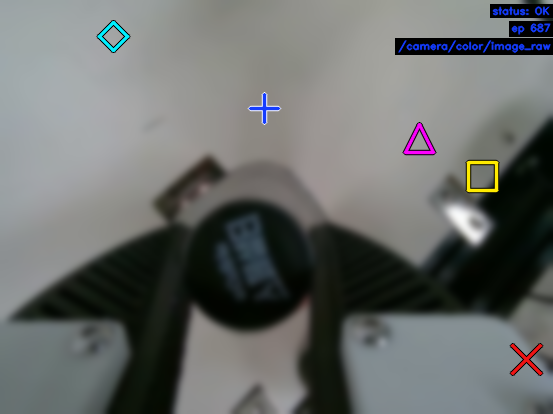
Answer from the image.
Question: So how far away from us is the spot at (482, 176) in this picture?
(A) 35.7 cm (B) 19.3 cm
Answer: (A) 35.7 cm

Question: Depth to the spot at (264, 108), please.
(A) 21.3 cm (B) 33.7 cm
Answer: (B) 33.7 cm

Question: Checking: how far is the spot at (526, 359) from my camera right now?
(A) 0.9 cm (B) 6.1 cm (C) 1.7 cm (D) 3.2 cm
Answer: (B) 6.1 cm

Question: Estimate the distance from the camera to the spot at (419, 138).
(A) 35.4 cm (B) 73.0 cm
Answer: (A) 35.4 cm

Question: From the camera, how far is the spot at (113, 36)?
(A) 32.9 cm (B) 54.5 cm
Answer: (A) 32.9 cm

